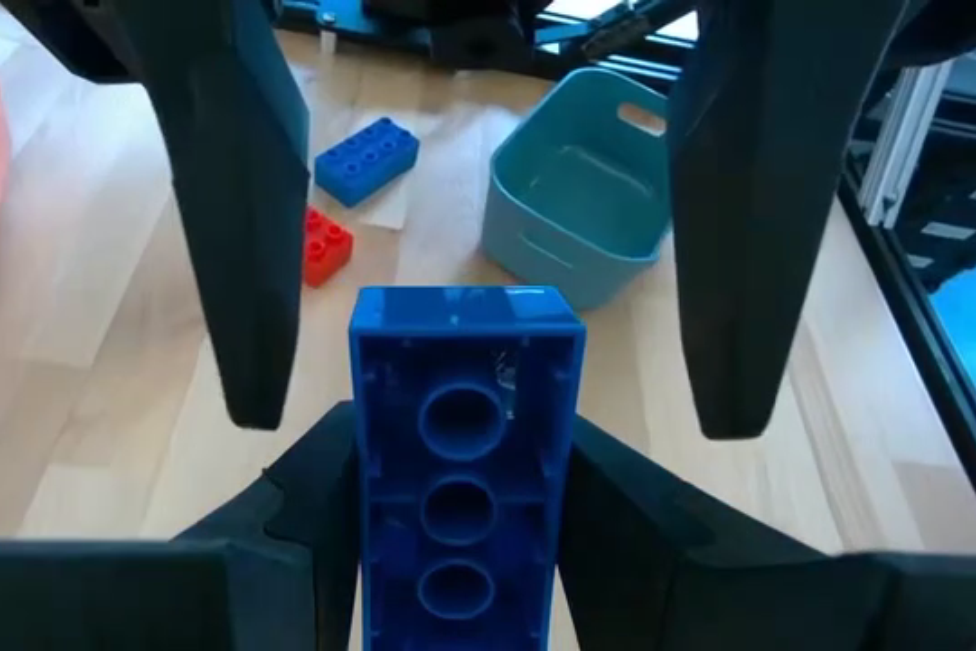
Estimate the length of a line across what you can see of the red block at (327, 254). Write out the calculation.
Actual size ≈ 3.4 cm
Opposite edges: (326, 280), (330, 218)
Size in the image = √((330 - 326)² + (280 - 218)²) = 62 px
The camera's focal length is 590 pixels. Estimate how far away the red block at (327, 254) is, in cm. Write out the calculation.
Depth = focal length · actual size / size in the image = 590 · 3.4 / 62 = 32.4 cm
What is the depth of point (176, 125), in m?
0.084
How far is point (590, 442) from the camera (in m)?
0.087
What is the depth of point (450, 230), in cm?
36.7
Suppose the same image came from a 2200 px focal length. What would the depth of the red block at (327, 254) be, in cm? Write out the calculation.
Depth = focal length · actual size / size in the image = 2200 · 3.4 / 62 = 120.6 cm
